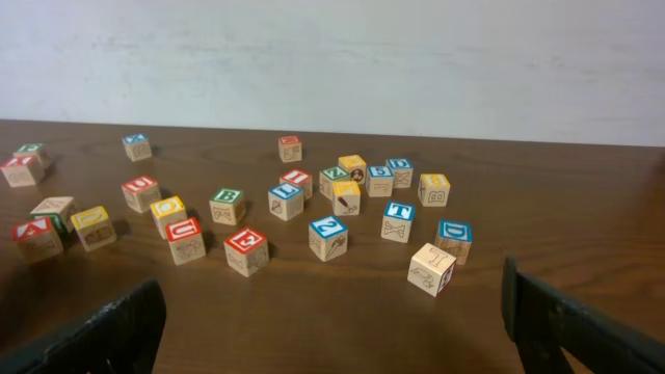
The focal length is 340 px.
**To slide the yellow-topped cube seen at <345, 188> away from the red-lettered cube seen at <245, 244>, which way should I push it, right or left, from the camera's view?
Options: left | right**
right

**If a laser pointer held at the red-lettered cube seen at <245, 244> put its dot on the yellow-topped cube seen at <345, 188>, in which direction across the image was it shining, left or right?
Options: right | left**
right

